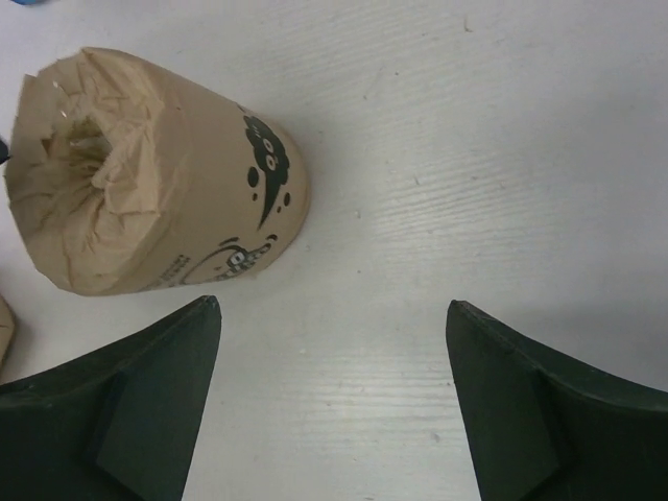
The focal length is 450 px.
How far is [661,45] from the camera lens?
20.4 cm

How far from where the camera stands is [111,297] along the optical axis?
347 millimetres

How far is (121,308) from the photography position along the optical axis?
34.3 centimetres

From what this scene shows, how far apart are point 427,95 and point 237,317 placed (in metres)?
0.181

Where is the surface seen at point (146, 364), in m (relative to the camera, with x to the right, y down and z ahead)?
(-0.038, 0.023, 0.092)

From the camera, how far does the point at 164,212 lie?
171 mm

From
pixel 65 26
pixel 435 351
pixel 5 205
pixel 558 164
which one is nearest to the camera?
pixel 558 164

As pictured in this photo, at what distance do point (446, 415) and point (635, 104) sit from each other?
7.15 inches

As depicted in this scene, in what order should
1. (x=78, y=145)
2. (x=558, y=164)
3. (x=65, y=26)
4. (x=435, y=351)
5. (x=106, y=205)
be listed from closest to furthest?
1. (x=106, y=205)
2. (x=78, y=145)
3. (x=558, y=164)
4. (x=435, y=351)
5. (x=65, y=26)

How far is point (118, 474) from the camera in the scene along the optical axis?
0.081m

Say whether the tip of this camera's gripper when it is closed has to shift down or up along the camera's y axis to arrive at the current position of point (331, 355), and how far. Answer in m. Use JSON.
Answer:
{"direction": "down", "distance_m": 0.045}

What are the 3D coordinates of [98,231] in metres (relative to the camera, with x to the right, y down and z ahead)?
(-0.093, -0.008, 0.180)

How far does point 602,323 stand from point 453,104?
13.4 centimetres

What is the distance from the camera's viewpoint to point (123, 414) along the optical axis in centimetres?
8.3

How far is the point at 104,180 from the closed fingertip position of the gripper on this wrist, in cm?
10.2

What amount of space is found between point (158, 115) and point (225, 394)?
0.655ft

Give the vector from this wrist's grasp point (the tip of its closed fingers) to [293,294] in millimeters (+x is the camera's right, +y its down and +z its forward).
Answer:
(-24, 10, 133)

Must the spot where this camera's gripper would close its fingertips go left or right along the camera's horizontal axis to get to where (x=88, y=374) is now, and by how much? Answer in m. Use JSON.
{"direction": "left", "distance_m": 0.044}

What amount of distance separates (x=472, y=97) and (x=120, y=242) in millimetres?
186

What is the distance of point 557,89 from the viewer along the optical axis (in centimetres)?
22.2

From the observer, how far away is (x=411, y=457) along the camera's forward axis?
9.95 inches

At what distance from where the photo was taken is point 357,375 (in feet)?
0.872

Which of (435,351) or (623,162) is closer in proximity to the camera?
(623,162)

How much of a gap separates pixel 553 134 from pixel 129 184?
0.196m

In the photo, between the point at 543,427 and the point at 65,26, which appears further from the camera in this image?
the point at 65,26

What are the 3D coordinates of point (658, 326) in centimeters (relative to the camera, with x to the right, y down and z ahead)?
(15.0, 3.5, 20.5)

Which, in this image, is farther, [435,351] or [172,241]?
[435,351]
